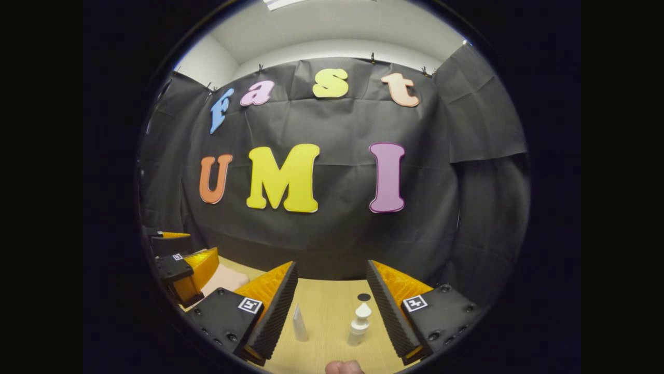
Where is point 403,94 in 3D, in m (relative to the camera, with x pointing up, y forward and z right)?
(0.668, 0.686, 0.409)

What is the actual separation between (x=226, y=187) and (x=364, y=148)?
757mm

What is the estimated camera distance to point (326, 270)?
0.761 m

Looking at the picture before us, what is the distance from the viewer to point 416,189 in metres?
0.719

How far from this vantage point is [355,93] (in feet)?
2.334

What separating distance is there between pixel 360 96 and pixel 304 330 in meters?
1.098

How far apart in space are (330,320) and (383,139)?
0.856 metres

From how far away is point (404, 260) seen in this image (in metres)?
0.738

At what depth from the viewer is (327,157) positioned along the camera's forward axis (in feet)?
2.346

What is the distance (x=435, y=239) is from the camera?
742 mm

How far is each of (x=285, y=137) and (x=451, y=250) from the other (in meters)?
1.180

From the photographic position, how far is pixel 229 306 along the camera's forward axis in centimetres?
6.1

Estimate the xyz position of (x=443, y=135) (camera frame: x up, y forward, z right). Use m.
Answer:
(0.434, 0.739, 0.655)

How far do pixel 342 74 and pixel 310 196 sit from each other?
809 mm

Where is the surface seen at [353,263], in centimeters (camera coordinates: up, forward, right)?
(-31.6, 74.5, 11.6)

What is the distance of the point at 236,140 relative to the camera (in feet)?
2.706

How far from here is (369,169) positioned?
68.6 cm

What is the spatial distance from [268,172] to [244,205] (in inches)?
9.45
